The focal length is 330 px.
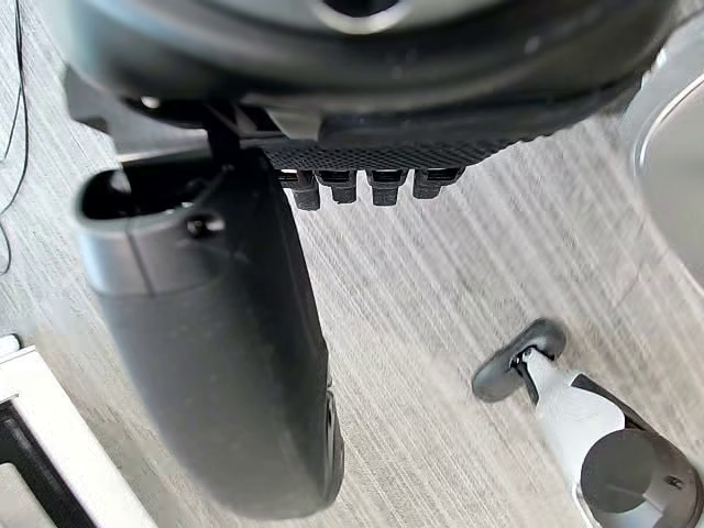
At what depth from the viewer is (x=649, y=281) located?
52.6cm

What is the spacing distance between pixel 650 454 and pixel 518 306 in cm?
32.5

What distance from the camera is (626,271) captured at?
53.2 centimetres

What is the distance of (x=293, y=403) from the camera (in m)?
0.064

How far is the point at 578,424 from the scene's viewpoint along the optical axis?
345 mm

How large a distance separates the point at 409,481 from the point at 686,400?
1.726 feet

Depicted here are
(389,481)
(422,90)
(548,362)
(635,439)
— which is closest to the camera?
(422,90)

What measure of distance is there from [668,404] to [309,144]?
29.91 inches

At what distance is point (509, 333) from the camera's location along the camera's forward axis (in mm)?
599

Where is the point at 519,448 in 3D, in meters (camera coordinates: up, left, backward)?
(-0.340, -0.307, -0.638)

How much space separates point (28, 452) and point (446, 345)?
3.722 ft

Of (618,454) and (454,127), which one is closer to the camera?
(454,127)

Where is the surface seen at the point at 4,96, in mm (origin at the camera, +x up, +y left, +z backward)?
(445, 908, -831)

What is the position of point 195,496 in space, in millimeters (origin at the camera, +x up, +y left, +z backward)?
(-638, 458, -940)

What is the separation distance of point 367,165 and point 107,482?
1334 millimetres

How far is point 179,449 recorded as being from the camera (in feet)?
0.200

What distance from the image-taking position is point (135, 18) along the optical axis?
4.0 centimetres

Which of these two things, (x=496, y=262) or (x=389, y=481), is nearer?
(x=496, y=262)

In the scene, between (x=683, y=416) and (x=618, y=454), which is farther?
(x=683, y=416)

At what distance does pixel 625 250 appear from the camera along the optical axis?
0.526m

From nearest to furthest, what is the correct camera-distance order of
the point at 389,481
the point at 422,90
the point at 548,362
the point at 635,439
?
the point at 422,90
the point at 635,439
the point at 548,362
the point at 389,481

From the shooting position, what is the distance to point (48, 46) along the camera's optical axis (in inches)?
29.71

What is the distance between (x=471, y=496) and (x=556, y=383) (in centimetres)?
39.8
